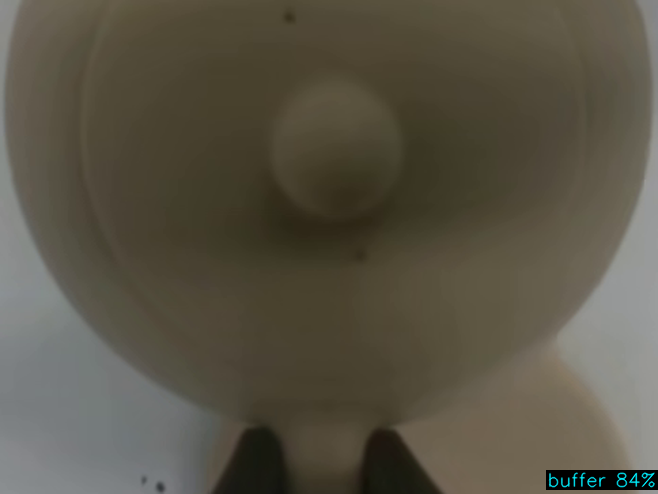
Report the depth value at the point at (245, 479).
10.2 cm
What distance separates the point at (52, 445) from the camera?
24.4 cm
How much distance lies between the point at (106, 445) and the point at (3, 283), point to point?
5.7 cm
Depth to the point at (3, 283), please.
24.2 cm
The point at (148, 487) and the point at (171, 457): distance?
1.2 cm
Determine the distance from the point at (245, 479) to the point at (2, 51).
17.7 cm
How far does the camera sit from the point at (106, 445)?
24.1 cm
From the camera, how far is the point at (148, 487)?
23.9 cm
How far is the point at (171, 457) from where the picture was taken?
23.6 cm
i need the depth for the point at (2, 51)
23.4 cm
